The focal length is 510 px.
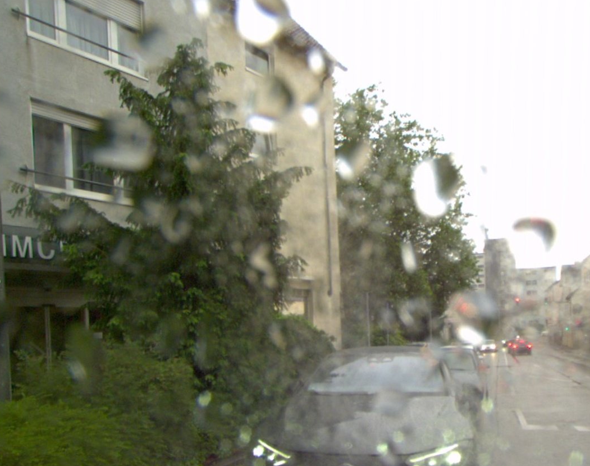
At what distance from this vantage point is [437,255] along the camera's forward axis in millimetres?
29065

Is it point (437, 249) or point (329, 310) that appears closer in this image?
point (329, 310)

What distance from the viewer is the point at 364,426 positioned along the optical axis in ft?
13.2

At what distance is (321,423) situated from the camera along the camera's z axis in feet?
13.8

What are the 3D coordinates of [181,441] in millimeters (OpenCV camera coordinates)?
(-1282, 2365, 5638)

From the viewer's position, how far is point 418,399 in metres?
5.03

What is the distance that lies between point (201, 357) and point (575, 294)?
6441cm

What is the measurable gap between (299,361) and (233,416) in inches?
143

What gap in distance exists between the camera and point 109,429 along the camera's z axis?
16.5ft

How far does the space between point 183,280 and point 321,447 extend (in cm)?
364

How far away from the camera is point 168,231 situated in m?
6.74

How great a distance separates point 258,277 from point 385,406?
3.51m

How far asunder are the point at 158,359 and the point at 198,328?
2.07 ft

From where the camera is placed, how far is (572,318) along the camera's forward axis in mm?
59136

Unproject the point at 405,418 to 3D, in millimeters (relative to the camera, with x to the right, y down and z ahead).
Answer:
(974, 1600, 4164)

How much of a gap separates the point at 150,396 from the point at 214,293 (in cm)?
192

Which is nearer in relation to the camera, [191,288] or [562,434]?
[191,288]

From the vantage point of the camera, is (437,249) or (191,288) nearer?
(191,288)

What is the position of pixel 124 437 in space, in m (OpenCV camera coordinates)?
(-1.67, 2.02, 4.94)

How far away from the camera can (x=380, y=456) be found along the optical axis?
3.50m

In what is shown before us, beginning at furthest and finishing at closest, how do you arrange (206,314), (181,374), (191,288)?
1. (191,288)
2. (206,314)
3. (181,374)

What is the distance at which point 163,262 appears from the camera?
7.27m

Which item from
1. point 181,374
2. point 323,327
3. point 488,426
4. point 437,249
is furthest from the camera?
point 437,249
